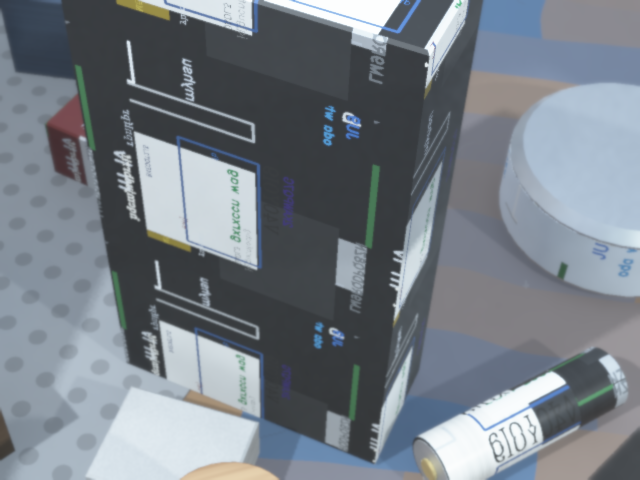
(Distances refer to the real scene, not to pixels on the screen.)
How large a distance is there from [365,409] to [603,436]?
0.09 metres

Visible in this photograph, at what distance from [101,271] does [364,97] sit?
0.18 metres

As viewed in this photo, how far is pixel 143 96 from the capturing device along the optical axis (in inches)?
10.45

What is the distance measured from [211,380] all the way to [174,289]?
0.04 m

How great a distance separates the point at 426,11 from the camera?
22.8 cm

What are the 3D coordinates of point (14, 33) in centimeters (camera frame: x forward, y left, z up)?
(44.6, 12.6, 8.5)

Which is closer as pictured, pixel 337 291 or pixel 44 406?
pixel 337 291

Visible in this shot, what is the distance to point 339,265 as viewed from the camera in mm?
279

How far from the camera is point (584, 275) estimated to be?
1.258 feet

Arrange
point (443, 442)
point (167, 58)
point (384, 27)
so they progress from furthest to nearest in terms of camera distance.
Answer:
1. point (443, 442)
2. point (167, 58)
3. point (384, 27)

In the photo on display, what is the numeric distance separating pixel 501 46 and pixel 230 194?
24.5 centimetres

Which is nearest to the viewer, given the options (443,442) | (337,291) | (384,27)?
(384,27)

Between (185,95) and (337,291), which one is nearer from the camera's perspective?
(185,95)

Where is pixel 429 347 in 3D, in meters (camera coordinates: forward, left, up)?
(0.375, -0.038, -0.037)

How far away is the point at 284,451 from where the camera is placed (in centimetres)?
34.6

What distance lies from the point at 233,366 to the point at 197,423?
21 mm

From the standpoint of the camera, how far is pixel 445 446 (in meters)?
0.33

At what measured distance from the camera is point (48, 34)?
0.44m

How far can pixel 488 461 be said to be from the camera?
0.33 metres

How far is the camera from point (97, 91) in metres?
0.27

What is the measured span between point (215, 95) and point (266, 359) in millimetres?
100

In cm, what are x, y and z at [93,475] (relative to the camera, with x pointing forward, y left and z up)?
(31.6, 6.6, -6.9)

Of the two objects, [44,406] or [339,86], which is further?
[44,406]
